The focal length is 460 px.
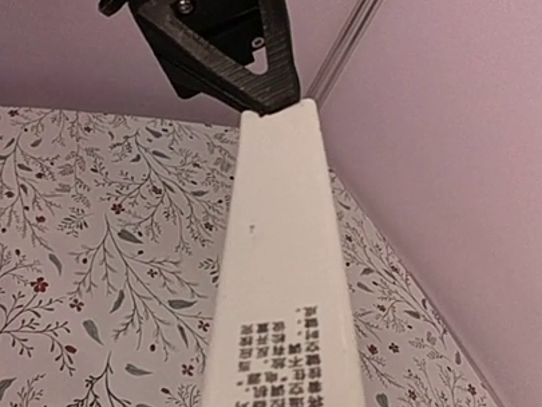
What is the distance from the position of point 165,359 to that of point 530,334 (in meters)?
0.52

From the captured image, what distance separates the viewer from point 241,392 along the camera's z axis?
3.18 inches

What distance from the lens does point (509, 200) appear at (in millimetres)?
630

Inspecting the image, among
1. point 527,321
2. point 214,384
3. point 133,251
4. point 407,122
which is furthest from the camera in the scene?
point 407,122

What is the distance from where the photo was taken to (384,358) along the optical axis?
1.864 feet

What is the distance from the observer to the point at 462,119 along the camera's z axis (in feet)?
2.29

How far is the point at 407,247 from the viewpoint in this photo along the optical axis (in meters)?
0.78

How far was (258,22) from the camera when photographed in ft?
0.66

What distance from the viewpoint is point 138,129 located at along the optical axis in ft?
2.38

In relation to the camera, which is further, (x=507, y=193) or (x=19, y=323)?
(x=507, y=193)

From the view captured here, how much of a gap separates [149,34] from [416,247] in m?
0.67

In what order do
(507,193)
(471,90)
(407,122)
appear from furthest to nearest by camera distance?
(407,122), (471,90), (507,193)

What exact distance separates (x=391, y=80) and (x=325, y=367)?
80.7cm

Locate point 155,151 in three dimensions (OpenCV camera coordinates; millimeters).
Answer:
(-180, -81, 697)

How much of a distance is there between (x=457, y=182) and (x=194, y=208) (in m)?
0.42

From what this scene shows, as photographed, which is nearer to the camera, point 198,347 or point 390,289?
point 198,347

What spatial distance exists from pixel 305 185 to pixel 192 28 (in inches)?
4.02

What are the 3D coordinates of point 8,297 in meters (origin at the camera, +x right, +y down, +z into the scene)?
(-0.264, 0.092, 0.401)

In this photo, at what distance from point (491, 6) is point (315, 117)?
668 millimetres

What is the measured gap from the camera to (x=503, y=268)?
0.63m

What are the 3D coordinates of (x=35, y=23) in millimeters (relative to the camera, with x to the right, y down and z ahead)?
(-362, -282, 606)

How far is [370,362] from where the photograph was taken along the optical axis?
55.0 centimetres

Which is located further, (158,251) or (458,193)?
(458,193)
